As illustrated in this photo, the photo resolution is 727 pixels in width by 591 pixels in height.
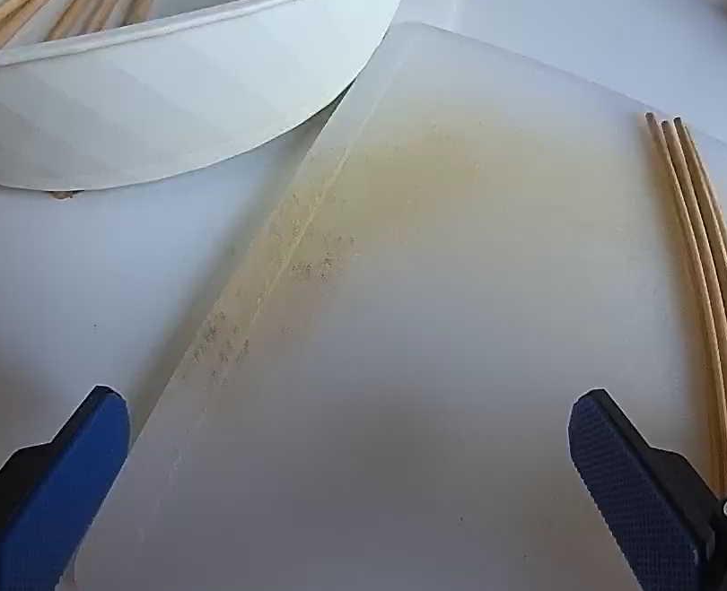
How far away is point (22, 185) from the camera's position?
0.558 ft

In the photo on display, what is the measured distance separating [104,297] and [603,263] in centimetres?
17.3

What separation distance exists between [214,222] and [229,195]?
13 millimetres

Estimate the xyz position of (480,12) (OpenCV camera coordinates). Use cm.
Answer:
(6.8, -16.0, 27.9)

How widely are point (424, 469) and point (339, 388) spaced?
0.032 metres

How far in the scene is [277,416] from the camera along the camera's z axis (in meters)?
0.146

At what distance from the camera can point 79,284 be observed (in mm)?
169

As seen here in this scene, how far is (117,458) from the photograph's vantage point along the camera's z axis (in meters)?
0.101

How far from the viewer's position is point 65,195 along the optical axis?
18.6 cm

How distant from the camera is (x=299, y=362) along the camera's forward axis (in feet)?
0.507

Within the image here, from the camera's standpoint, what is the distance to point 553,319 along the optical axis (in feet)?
0.558

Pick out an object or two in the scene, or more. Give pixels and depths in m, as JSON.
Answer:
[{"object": "white basin", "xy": [135, 105], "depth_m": 0.143}]

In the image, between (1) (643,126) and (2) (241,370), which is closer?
(2) (241,370)

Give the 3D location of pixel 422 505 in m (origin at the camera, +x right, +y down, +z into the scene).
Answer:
(0.016, 0.056, 0.137)

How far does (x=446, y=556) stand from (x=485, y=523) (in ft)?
0.045

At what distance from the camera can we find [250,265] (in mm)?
168

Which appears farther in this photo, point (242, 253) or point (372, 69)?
point (372, 69)

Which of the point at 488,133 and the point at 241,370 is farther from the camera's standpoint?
the point at 488,133
